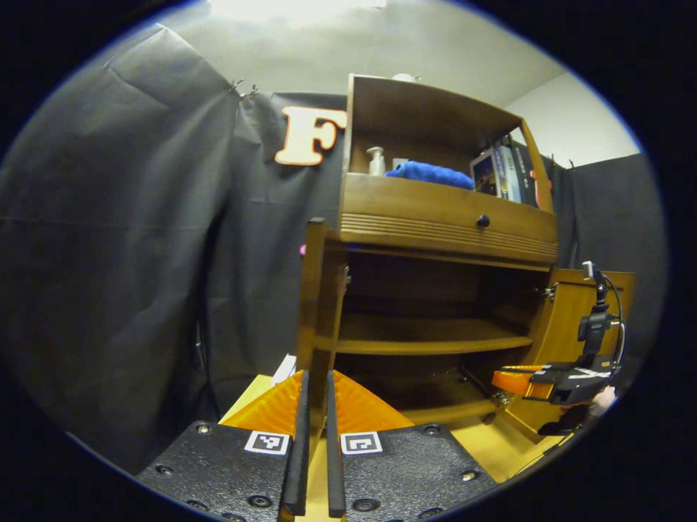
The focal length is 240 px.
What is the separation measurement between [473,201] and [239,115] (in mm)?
876

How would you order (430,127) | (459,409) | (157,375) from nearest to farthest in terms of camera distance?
(157,375)
(459,409)
(430,127)

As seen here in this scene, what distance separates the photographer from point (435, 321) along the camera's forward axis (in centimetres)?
65.9

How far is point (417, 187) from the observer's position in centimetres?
39.7

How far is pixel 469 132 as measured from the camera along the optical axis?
61.1cm

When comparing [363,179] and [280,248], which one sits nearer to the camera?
[363,179]

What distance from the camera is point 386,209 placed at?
1.296 feet

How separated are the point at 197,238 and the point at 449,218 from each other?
568 mm

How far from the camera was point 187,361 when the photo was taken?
498 mm

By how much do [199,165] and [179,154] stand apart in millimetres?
77

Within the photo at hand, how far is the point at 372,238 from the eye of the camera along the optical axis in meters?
0.389

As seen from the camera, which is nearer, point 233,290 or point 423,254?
point 423,254

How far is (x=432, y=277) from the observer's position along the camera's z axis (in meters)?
0.748

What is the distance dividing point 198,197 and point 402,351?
639 millimetres

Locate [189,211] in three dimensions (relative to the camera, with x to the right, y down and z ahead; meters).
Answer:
(-0.390, -0.144, 0.464)

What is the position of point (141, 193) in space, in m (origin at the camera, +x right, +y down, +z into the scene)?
(-0.435, -0.170, 0.329)

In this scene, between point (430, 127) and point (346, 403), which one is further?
point (430, 127)

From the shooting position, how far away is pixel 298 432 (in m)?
0.067

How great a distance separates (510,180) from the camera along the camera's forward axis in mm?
517

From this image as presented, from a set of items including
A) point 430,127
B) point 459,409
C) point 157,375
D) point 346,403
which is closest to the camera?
point 346,403

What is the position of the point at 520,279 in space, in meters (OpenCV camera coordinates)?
(0.502, 0.057, 0.537)

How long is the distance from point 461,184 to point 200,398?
1.022 meters

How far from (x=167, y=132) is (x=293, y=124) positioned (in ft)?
1.676
